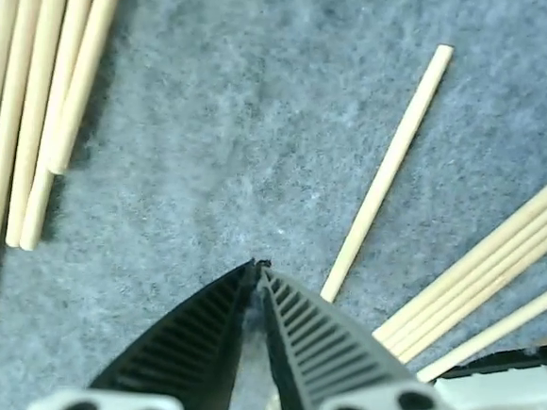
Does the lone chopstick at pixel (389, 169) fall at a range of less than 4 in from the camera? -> nope
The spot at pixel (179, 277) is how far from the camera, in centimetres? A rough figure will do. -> 17 cm
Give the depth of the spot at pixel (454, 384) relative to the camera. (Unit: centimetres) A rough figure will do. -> 19 cm
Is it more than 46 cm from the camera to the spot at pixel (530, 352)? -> nope
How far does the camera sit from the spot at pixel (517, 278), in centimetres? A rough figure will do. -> 16 cm
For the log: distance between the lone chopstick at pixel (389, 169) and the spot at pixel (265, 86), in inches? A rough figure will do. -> 2 in
